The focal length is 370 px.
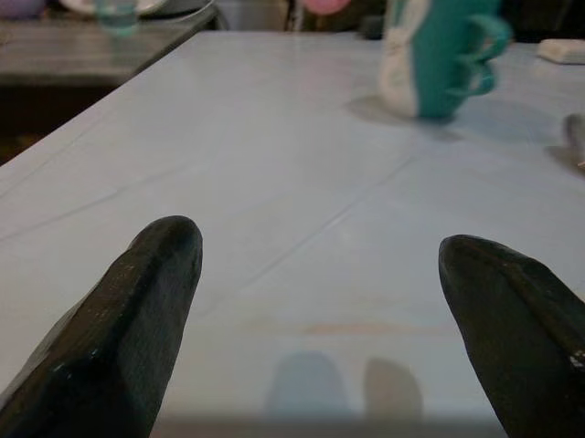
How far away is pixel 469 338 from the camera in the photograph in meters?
0.09

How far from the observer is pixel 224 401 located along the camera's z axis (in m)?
0.12

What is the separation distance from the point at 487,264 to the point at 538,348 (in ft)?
0.07

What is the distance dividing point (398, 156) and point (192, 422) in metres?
0.21

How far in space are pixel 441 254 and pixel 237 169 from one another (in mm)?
170

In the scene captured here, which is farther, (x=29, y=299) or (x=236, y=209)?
(x=236, y=209)

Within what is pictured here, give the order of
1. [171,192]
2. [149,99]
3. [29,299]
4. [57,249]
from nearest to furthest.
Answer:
[29,299] → [57,249] → [171,192] → [149,99]

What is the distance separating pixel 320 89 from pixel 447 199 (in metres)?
0.23

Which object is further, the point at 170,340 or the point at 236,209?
the point at 236,209

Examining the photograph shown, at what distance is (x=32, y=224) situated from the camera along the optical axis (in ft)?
0.63

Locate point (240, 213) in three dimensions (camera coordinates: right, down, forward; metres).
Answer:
(-0.030, -0.003, 0.204)

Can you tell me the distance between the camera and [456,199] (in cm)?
22.1

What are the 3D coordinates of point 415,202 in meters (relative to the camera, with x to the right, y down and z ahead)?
(0.070, -0.010, 0.217)

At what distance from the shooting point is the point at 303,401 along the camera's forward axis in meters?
0.12

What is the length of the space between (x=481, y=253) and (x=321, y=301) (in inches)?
3.19

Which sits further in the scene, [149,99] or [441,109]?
[149,99]

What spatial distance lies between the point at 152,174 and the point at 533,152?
10.80 inches

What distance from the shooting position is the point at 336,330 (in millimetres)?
142

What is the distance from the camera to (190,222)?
98 millimetres

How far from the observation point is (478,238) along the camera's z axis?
9.2 cm

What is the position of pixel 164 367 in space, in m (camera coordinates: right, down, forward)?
(-0.027, 0.030, 0.076)

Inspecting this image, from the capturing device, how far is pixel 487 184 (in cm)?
23.7

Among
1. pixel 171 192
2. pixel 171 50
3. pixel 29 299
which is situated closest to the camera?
pixel 29 299
